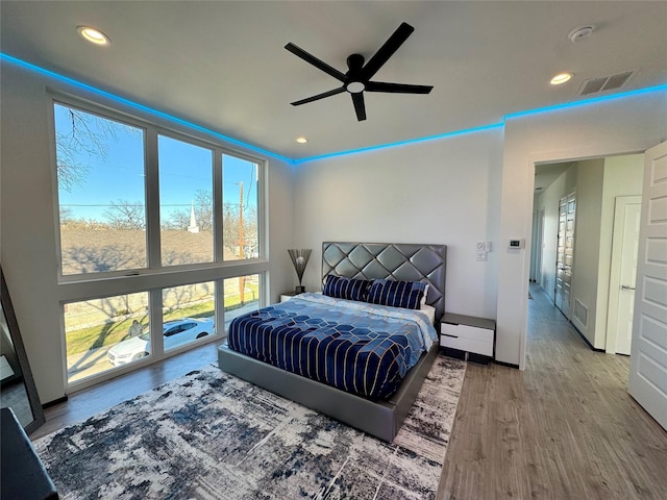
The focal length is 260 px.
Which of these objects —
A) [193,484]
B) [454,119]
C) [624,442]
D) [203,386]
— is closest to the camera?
[193,484]

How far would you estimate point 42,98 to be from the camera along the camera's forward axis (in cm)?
238

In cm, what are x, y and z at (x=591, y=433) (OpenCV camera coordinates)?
(207, 147, 211)

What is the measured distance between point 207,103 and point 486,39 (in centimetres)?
270

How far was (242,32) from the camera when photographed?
6.19 feet

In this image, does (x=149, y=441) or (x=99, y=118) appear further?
(x=99, y=118)

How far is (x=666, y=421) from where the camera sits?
6.97 feet

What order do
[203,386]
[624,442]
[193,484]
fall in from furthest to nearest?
[203,386]
[624,442]
[193,484]

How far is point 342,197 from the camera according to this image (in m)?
4.75

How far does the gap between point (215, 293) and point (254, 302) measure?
850 mm

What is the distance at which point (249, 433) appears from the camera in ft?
6.95

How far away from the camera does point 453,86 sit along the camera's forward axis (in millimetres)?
2535

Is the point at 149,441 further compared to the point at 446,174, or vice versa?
the point at 446,174

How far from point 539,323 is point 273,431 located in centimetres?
502

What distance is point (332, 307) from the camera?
11.6 ft

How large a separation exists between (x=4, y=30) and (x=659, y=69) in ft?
16.6

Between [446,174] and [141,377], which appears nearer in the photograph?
[141,377]

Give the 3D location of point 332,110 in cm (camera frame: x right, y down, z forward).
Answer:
(-1, -161, 304)

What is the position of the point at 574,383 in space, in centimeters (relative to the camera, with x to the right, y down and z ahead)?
(258, 143, 282)

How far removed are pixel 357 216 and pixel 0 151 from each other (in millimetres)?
4004

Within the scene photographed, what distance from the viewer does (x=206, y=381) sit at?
2855mm

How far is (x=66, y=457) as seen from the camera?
1.87m

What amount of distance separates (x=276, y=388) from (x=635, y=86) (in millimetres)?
4486
